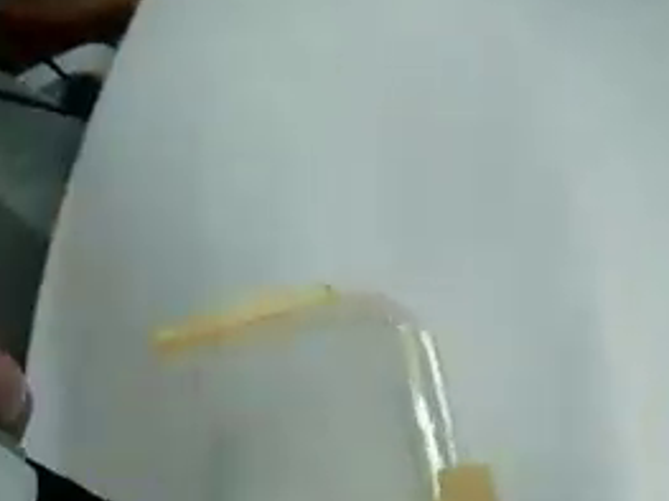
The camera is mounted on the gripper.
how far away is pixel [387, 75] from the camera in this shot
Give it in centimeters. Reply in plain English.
By my estimate, pixel [387, 75] is 29.5 centimeters from the camera.
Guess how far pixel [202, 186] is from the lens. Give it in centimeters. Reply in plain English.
In camera coordinates, pixel [202, 186] has a depth of 29.1 centimeters.
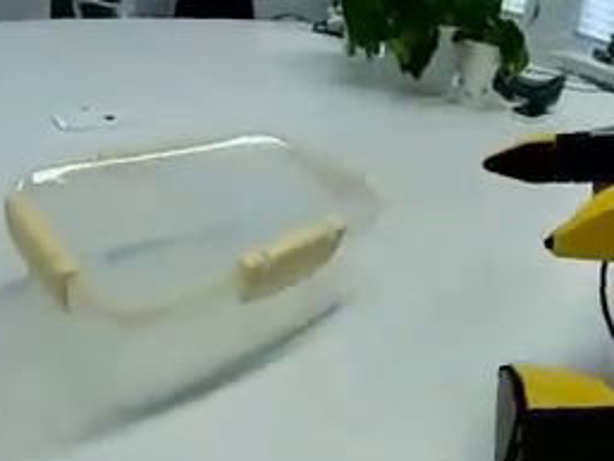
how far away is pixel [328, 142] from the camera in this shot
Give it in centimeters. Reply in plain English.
By my estimate, pixel [328, 142] is 54.3 centimeters from the camera.
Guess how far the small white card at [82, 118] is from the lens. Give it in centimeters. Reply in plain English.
In camera coordinates, the small white card at [82, 118] has a depth of 46.4 centimeters.
